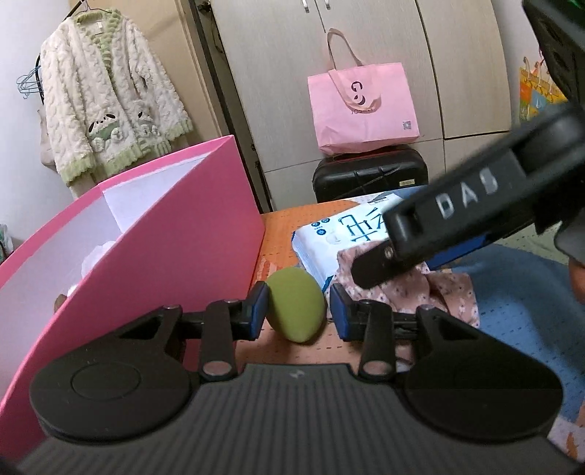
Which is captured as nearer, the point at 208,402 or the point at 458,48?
the point at 208,402

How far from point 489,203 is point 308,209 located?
0.847 ft

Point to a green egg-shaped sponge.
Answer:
(296, 303)

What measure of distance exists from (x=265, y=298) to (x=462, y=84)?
103.1cm

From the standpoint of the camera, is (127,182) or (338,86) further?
(338,86)

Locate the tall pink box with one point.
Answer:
(190, 234)

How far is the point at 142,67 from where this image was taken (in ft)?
2.533

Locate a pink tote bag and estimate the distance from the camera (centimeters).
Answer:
(362, 106), 74.5 centimeters

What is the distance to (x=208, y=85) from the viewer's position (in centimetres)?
97.8

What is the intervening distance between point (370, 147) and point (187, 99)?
2.507 ft

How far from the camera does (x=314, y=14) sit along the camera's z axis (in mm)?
699

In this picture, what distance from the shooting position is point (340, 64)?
0.784 m

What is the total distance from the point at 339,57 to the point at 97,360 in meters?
0.952

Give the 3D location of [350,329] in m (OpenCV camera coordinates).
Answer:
(0.022, 0.042, 0.103)

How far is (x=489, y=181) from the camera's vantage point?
64 millimetres

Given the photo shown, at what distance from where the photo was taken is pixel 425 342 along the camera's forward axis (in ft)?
0.239

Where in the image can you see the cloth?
(438, 289)

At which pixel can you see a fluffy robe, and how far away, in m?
[106, 95], 0.650 m

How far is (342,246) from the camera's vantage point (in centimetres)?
21.4

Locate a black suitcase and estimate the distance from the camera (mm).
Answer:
(369, 175), 749 mm

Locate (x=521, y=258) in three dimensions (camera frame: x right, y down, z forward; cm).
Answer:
(17.7, 2.6, 15.7)

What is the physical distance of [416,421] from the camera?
0.129ft

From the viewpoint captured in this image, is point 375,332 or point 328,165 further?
point 328,165
